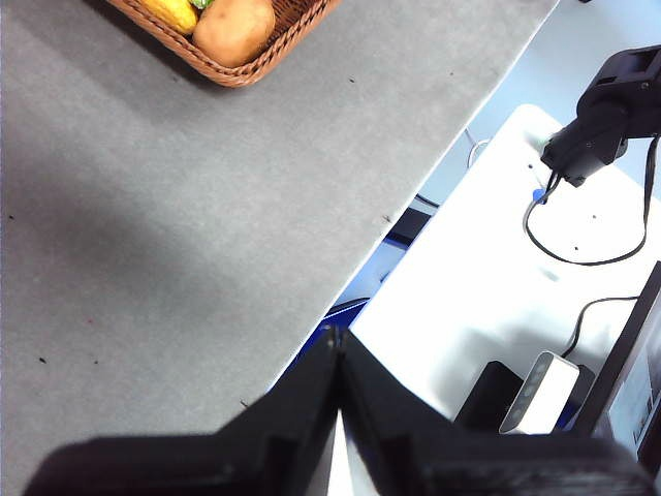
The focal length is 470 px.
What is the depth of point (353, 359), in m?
0.11
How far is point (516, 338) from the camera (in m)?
0.47
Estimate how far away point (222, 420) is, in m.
0.38
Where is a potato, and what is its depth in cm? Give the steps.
Position in the image: (234, 28)
Edge pixels: (193, 34), (271, 34)
Size in pixels = 271 - 193 = 78 px
Physical size ~ 7.4 cm
Depth = focal length * physical size / size in pixels = 470 * 7.4 / 78 = 44.6 cm
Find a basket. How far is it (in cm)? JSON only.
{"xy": [292, 30], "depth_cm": 44.6}
